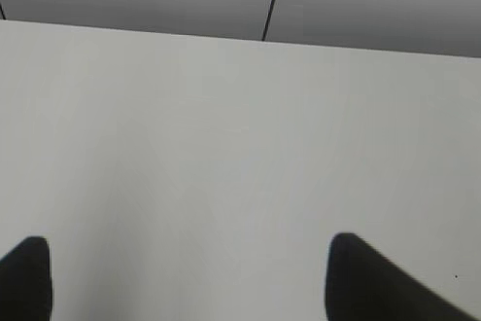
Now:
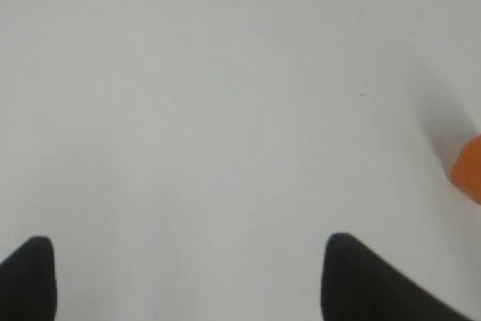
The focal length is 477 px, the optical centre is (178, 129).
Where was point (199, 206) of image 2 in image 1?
out of view
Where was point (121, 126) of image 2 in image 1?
[152, 307]
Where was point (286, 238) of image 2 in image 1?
out of view
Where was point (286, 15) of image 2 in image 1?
[363, 131]
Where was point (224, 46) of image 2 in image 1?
[283, 180]
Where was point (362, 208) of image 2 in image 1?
out of view
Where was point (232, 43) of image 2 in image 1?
[293, 176]
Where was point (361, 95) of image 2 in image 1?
[447, 276]
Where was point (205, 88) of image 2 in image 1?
[255, 249]
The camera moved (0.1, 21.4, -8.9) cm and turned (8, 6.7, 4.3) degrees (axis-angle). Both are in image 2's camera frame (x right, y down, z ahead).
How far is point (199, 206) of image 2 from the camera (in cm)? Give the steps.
In image 1: out of view, so can't triangulate
Depth ≈ 41.3 cm
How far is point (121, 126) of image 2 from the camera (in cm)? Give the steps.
In image 1: (152, 307)
Lens distortion: small
Without the rotation = (152, 307) rotated by (-8, -6.7, -4.3) degrees = (109, 394)
Disparity in y = 394 − 126 = 268 px
Pixels from centre = 394 − 129 = 265 px
Depth = (focal length × move down − pixels from centre × move ahead) / disparity = (477 × 21.4 − 265 × (-8.9)) / 268 = (10207.8 − (-2358.5)) / 268 = 12566.3 / 268 = 46.9 cm
